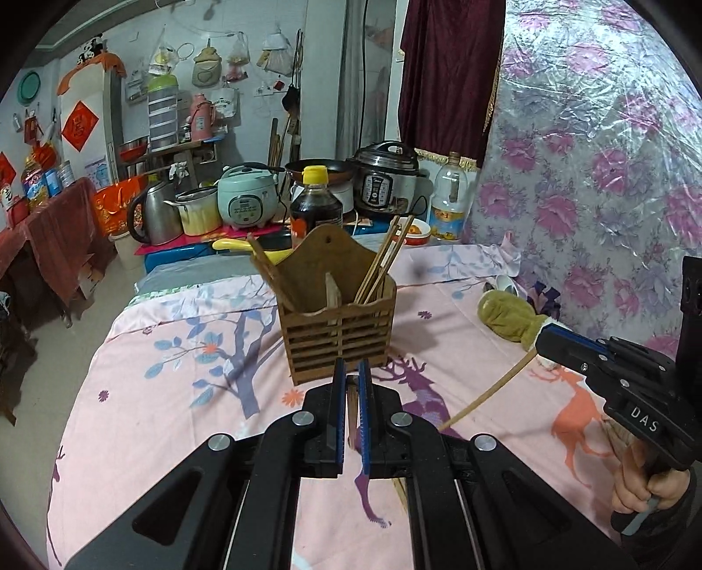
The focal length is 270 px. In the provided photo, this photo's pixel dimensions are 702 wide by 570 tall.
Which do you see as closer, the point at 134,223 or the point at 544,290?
the point at 544,290

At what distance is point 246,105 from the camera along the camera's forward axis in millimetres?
1676

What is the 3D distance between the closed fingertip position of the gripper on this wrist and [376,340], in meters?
0.234

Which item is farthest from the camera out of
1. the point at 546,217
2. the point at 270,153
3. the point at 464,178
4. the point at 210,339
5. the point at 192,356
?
the point at 270,153

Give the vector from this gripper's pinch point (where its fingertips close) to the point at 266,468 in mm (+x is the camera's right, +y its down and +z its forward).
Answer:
(-22, 10, -72)

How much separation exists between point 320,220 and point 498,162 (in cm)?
58.1

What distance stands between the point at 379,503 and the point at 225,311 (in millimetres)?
419

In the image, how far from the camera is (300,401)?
1.085ft

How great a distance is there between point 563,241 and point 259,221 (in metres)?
0.894

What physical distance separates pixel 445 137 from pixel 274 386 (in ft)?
3.036

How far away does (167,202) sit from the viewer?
2.307ft

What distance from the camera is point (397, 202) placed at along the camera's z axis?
0.929 meters

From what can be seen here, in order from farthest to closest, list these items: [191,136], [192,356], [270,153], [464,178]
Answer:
[270,153]
[191,136]
[464,178]
[192,356]

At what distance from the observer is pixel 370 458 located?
6.6 centimetres

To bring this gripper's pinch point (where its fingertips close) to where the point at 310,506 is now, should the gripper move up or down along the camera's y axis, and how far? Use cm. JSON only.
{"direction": "down", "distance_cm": 17.8}

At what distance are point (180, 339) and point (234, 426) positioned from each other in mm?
221

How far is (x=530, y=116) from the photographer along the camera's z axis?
0.443 meters

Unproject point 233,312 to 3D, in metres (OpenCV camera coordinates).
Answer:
(-0.226, 0.026, 0.481)

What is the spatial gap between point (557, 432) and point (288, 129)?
2.417m

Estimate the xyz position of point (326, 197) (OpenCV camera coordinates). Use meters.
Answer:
(-0.035, -0.134, 0.342)

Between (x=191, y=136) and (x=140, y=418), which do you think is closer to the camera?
(x=140, y=418)

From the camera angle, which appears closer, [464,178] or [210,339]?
[210,339]

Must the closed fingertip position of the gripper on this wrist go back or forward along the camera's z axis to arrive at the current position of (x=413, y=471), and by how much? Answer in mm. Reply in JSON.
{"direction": "back", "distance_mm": 70}

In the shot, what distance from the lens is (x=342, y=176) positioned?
82.0 centimetres

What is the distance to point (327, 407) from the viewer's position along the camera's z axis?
8.6 cm

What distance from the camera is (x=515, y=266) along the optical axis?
657 millimetres

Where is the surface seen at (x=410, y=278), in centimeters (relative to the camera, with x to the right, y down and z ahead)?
(12.8, -4.5, 59.1)
